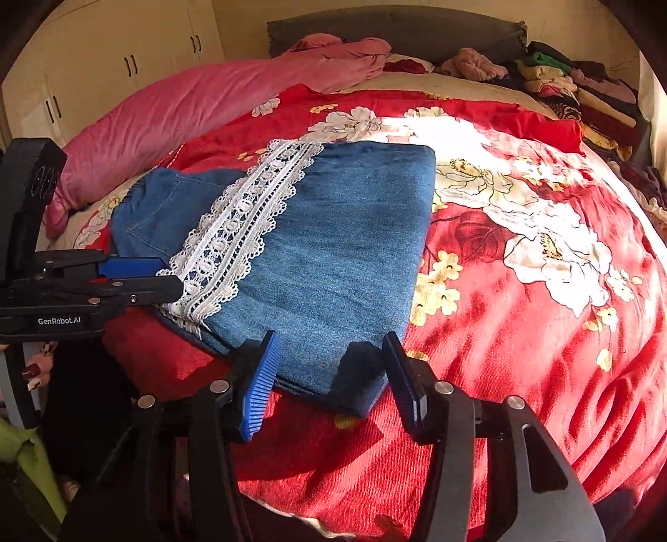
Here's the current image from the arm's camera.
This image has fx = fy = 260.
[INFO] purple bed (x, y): No purple bed visible.
[INFO] pixel of the red floral bed: column 521, row 341
